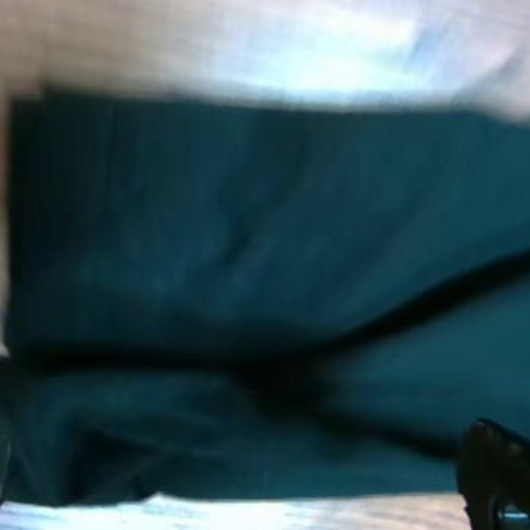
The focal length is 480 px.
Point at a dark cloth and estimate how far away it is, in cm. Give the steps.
Location: (317, 284)
Endpoints: (337, 495), (348, 113)
Span in the image = sqrt((348 - 337)**2 + (495 - 113)**2) = 382 px
True span ~ 14.1 cm
Depth = focal length * true span / span in the image = 480 * 14.1 / 382 = 17.7 cm
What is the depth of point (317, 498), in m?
0.183
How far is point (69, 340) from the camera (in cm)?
15.6
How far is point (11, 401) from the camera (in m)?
0.154
